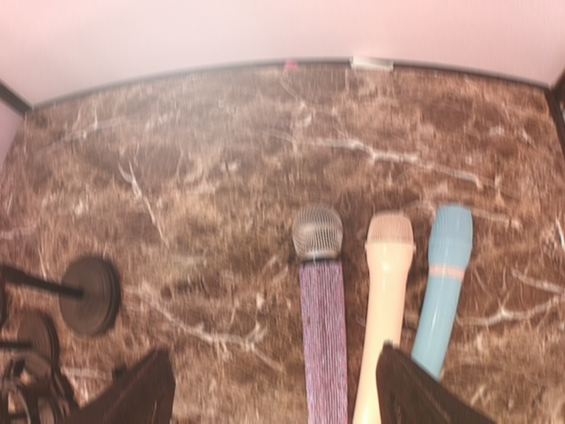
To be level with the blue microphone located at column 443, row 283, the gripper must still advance 12.7 cm.
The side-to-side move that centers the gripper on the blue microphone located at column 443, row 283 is 15.2 cm right.
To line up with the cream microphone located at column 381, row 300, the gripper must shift right.
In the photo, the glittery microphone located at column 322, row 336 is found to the right of the gripper.
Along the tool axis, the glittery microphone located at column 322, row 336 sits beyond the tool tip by 11.3 cm.
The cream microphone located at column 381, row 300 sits 25.1 cm from the camera.
